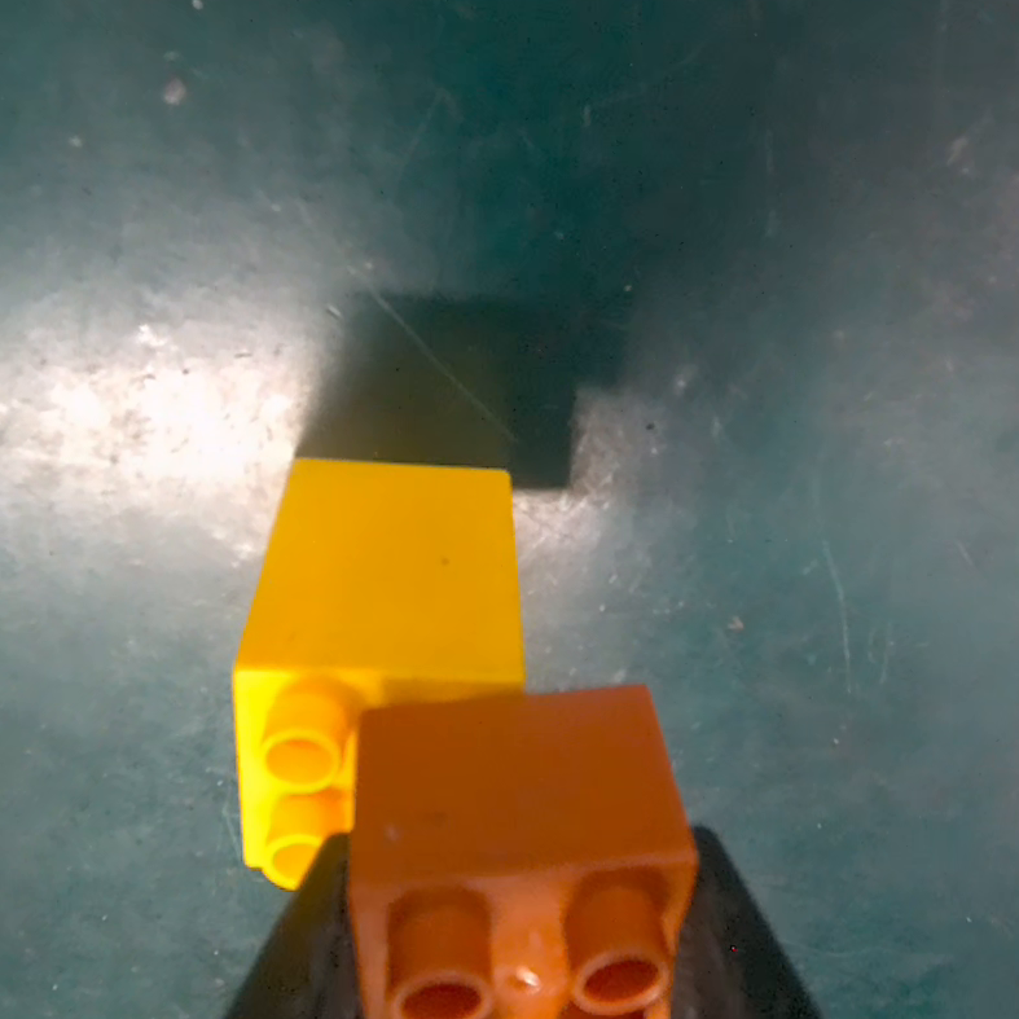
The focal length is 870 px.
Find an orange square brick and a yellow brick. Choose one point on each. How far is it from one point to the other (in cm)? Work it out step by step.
Orange square brick: pixel (523, 861), depth ≈ 7.1 cm
Yellow brick: pixel (386, 607), depth ≈ 10.2 cm
Offset across the image ≈ 1.9 cm
Depth offset = 10.2 - 7.1 = 3.1 cm
Straight-line distance = sqrt(offset across the image^2 + depth offset^2) = sqrt(1.9^2 + 3.1^2) = 3.6 cm
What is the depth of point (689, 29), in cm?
10.3
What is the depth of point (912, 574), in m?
0.143
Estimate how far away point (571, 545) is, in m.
0.137
